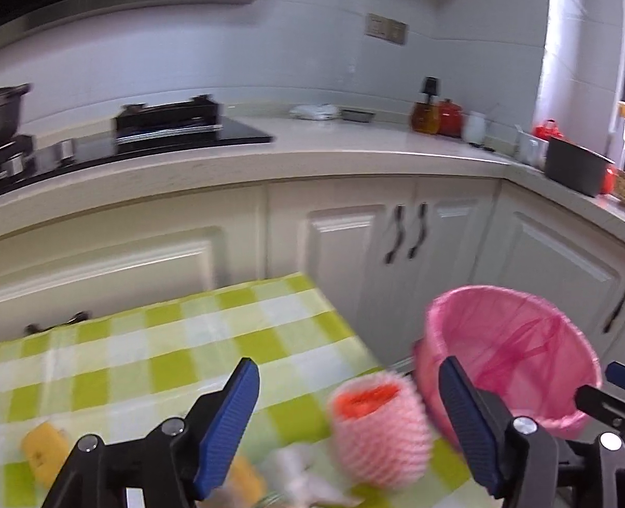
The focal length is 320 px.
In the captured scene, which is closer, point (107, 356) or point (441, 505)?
point (441, 505)

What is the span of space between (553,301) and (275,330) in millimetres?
656

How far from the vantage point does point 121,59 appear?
665 millimetres

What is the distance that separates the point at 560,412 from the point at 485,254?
0.563 meters

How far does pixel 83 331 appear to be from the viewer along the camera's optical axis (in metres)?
0.366

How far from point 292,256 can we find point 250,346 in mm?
204

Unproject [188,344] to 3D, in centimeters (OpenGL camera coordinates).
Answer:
(-16.0, -11.0, -37.2)

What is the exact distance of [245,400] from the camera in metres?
0.104

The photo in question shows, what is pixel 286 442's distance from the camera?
0.880ft

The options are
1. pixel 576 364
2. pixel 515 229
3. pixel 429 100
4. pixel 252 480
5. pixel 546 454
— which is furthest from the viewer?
pixel 429 100

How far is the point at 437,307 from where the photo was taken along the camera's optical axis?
35.1 centimetres

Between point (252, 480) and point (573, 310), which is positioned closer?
point (252, 480)

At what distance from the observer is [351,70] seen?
0.993 metres

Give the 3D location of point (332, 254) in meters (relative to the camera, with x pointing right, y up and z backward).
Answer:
(0.036, 0.000, -0.582)

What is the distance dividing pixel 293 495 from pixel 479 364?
1.264 ft

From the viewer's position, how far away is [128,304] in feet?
1.433

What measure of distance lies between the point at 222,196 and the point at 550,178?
709 millimetres

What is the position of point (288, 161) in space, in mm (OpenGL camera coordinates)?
(-34, 127, -428)

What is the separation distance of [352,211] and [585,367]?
447 millimetres

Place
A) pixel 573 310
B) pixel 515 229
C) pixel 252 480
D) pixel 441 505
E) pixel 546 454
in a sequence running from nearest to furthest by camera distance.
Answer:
pixel 546 454 < pixel 252 480 < pixel 441 505 < pixel 573 310 < pixel 515 229

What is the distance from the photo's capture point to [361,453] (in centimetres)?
21.2

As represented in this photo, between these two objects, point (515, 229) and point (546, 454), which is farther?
point (515, 229)

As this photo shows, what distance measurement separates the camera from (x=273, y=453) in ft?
0.706
